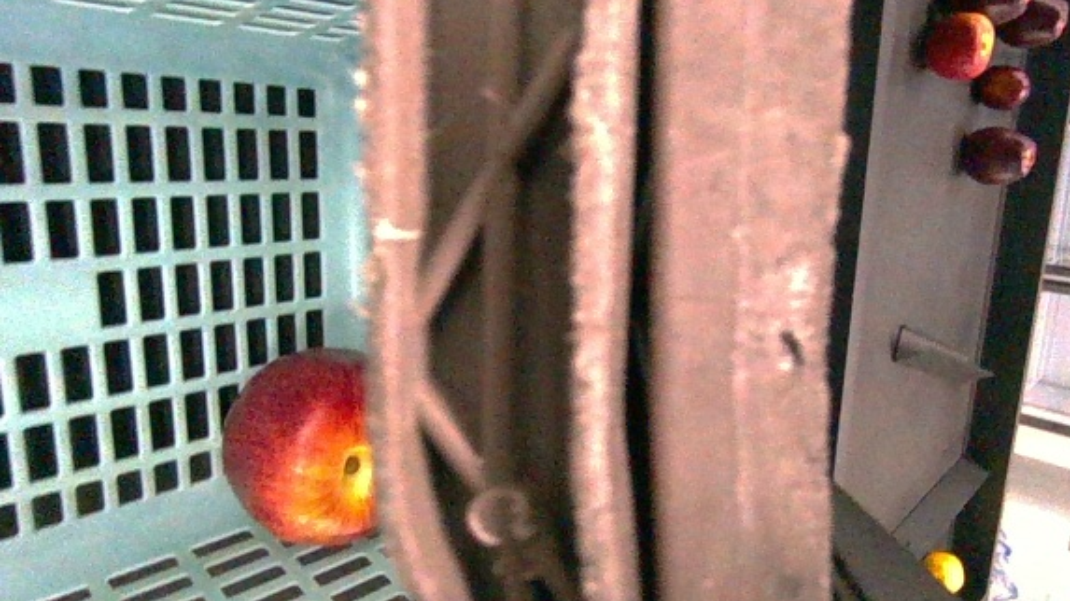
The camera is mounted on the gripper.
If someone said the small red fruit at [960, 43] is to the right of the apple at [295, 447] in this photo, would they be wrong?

No

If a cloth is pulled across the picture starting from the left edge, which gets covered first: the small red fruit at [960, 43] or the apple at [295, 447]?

The apple

